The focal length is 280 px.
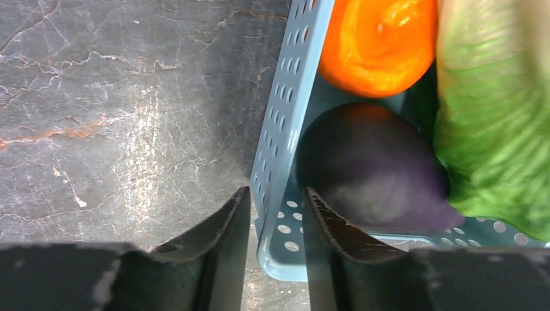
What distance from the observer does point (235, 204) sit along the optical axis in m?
0.113

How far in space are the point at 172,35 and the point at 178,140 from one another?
66 mm

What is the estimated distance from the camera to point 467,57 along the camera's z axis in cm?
13.1

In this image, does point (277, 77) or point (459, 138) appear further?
point (277, 77)

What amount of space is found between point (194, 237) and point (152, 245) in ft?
0.503

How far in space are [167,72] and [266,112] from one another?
67 millimetres

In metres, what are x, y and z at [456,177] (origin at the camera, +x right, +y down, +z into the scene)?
(0.100, 0.012, 0.157)

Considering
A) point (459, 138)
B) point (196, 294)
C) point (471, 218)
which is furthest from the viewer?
point (471, 218)

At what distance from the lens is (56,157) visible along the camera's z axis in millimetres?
174

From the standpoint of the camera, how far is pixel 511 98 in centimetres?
12.4

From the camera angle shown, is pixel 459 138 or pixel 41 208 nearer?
pixel 459 138

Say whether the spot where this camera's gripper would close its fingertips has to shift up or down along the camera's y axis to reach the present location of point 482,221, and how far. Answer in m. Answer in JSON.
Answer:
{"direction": "down", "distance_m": 0.026}

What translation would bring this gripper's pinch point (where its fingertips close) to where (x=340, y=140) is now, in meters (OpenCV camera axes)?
(0.036, -0.027, 0.009)

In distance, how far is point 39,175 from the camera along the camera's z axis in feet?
0.573

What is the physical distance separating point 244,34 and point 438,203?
6.11 inches

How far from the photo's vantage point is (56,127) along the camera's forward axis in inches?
6.63

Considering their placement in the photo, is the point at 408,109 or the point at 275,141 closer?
the point at 275,141

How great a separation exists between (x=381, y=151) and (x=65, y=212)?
0.206 meters

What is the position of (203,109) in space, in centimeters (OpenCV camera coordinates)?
(-5.1, -3.1, 18.7)

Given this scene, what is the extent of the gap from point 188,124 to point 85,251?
16.2cm

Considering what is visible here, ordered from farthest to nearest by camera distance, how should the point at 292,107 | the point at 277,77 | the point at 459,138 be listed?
the point at 277,77
the point at 459,138
the point at 292,107

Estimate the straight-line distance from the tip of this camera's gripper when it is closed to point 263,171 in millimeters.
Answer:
17

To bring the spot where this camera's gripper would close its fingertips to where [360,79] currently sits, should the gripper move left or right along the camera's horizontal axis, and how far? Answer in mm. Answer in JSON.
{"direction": "right", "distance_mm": 45}

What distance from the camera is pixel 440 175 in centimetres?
16.1

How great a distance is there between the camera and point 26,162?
0.559 feet

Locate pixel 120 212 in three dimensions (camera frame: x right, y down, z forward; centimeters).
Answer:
(-11.1, 4.0, 19.5)

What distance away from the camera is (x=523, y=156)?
0.129 metres
